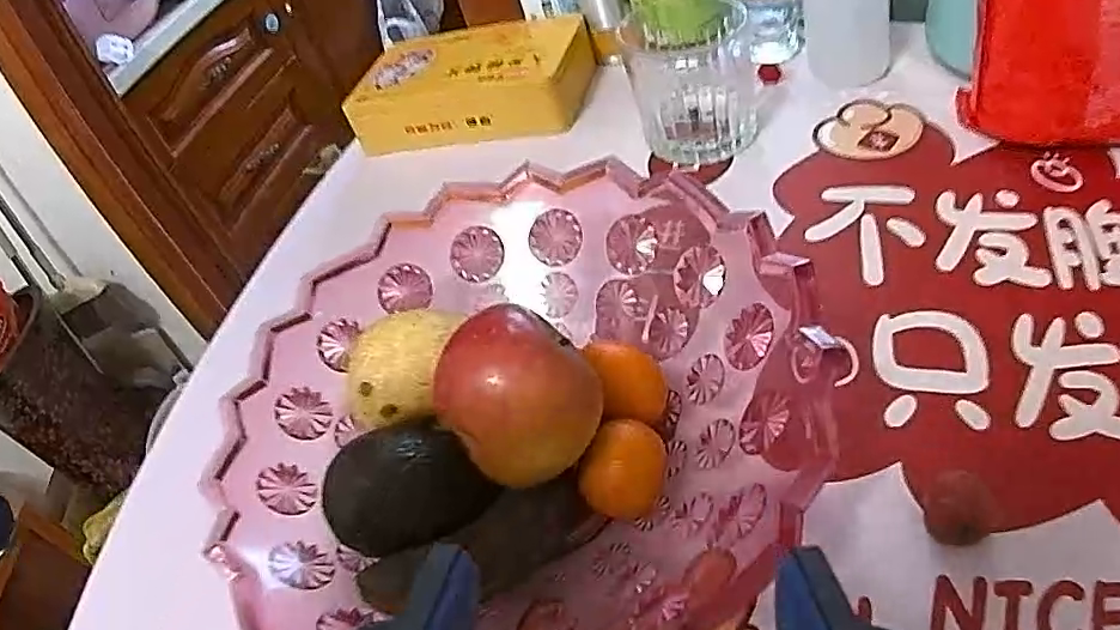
Can you tell me which is farther away, the red apple @ (518,393) or the pink scalloped tray?
Answer: The pink scalloped tray
Quick one: depth of the dark avocado @ (399,485) (centimeters)?
Answer: 28.1 cm
I need the width of the red apple @ (518,393). Use centimeters.
Answer: 6.6 cm
